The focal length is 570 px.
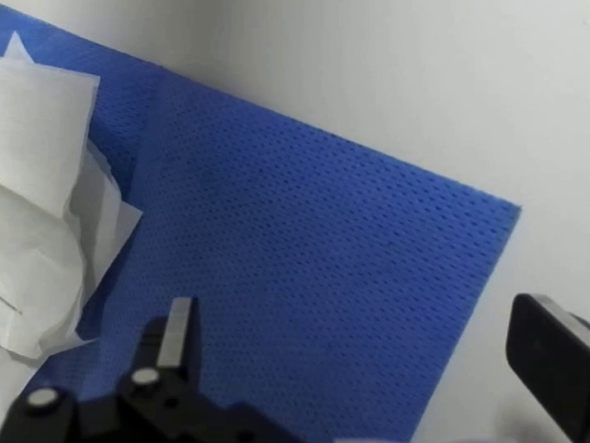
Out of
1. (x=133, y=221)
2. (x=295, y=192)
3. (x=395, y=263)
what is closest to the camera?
(x=395, y=263)

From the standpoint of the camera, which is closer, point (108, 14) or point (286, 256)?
point (286, 256)

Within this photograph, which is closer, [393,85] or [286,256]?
[393,85]

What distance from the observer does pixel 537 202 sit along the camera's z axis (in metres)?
0.195

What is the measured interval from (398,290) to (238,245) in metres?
0.080

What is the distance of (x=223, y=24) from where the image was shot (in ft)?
0.901

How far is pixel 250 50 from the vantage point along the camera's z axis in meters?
0.265

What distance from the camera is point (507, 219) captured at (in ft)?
0.651

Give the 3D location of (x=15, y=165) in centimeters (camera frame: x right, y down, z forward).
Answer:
(-16.3, -3.3, 31.9)

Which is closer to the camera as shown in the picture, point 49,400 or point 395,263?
point 49,400

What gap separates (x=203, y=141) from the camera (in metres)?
0.274

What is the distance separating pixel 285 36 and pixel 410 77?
0.210 ft

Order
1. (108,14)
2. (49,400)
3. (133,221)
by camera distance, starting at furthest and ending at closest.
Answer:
(108,14), (133,221), (49,400)

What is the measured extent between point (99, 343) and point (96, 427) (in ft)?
0.739

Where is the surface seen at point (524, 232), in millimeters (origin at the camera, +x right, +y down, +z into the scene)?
(76, 4, 197)

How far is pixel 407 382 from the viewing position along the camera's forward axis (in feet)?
0.709

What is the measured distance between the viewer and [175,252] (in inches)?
11.13

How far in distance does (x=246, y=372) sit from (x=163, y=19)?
187mm

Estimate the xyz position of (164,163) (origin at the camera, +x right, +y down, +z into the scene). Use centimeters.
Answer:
(-6.8, -3.0, 28.9)

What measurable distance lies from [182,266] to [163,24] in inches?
5.06

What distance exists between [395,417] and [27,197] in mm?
226

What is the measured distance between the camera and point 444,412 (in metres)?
0.209

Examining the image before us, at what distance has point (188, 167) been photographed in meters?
0.278
